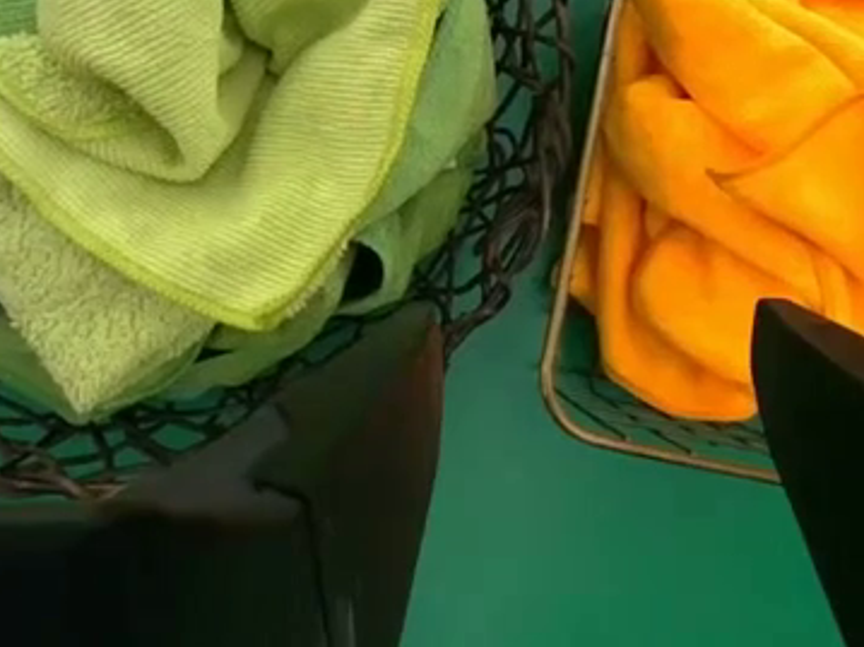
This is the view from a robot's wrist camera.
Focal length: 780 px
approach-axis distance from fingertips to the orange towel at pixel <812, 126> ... 0.191 metres
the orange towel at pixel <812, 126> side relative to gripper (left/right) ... right
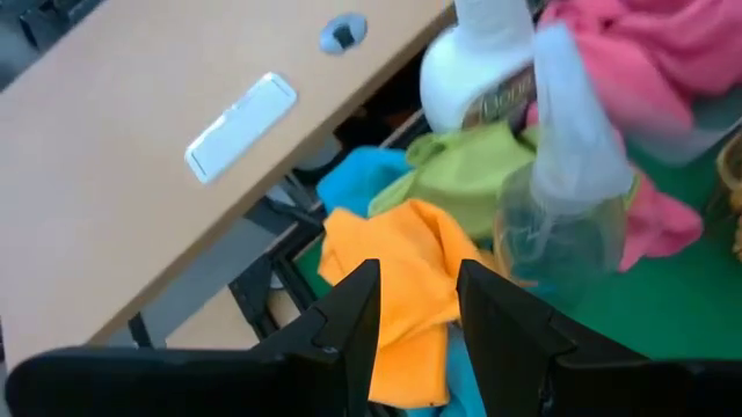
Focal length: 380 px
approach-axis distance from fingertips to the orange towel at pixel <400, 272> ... 0.169 metres
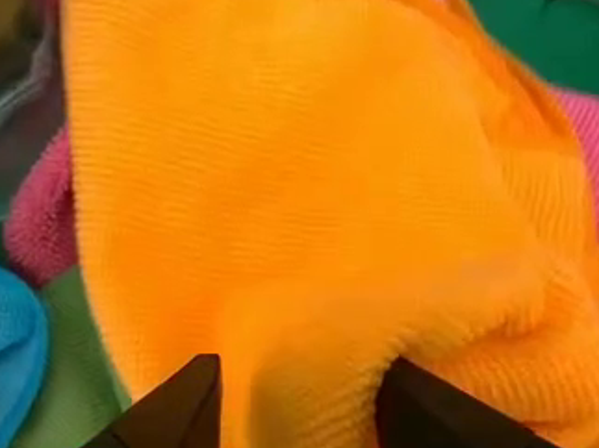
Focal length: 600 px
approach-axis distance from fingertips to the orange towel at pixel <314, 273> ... 0.017 metres
